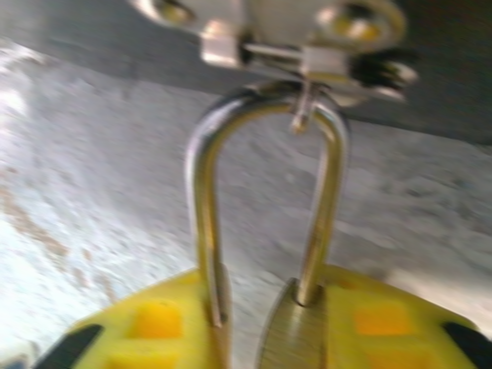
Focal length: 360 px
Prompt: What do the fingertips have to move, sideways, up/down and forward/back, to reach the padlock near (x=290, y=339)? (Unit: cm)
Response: right: 0.5 centimeters; down: 0.4 centimeters; back: 1.2 centimeters

